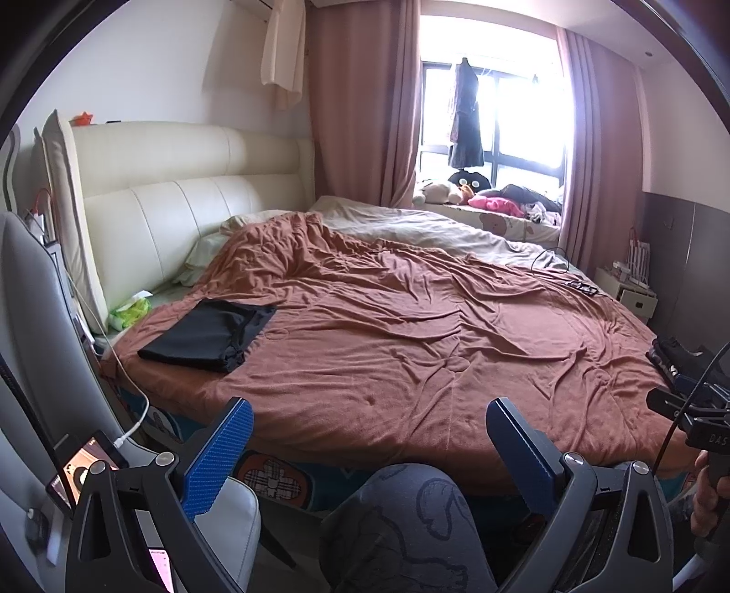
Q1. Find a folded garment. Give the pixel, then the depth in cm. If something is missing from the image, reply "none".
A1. (208, 332), 57.6cm

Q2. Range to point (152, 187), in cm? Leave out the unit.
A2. 70.2

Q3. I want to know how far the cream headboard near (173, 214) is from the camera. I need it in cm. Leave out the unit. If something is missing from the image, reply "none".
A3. 78.3

